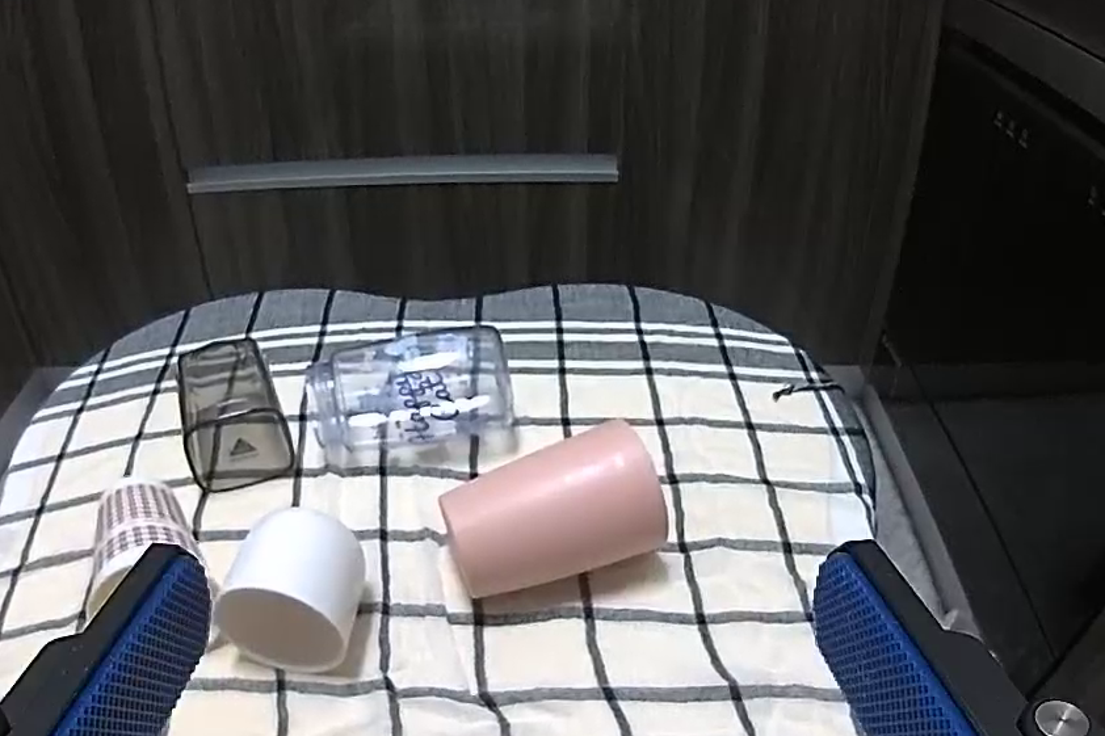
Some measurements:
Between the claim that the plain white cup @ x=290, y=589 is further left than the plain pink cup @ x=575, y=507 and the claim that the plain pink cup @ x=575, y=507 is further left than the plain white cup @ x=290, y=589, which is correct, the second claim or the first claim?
The first claim
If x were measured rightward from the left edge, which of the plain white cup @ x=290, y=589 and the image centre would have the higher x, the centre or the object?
The centre
